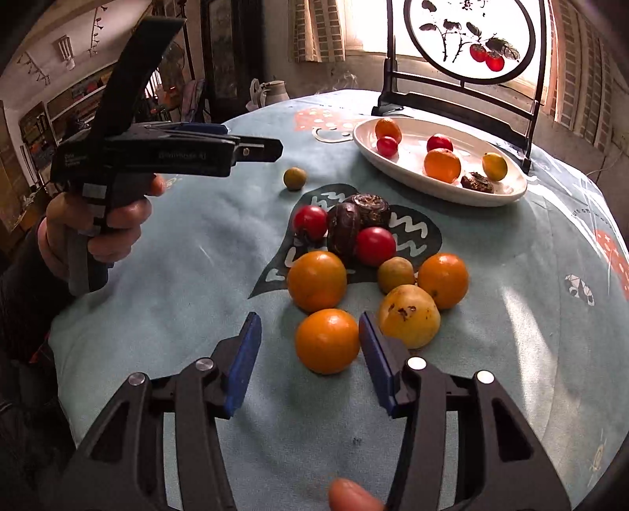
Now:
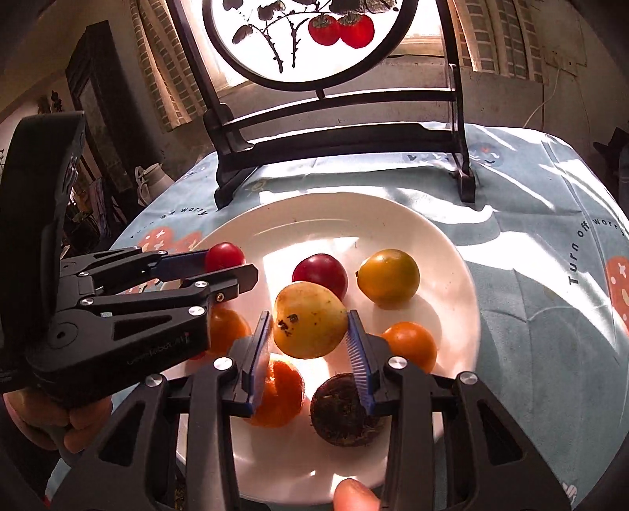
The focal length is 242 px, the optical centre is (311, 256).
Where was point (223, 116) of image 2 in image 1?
[394, 66]
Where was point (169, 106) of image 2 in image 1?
[309, 42]
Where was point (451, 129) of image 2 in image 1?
[525, 136]
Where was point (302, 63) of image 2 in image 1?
[458, 63]
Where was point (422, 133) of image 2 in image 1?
[509, 131]
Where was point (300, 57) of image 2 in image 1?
[459, 59]
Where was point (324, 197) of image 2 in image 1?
[456, 131]
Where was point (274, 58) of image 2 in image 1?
[443, 51]
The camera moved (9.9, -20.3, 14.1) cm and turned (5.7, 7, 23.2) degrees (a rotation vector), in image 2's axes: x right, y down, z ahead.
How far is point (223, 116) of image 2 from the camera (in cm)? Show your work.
Same point in image 1: (394, 66)
Lens distortion: too large to triangulate
Depth: about 32.1 cm
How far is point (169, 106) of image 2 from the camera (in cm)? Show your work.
Same point in image 1: (309, 42)
Lens distortion: too large to triangulate
Depth: about 74.0 cm
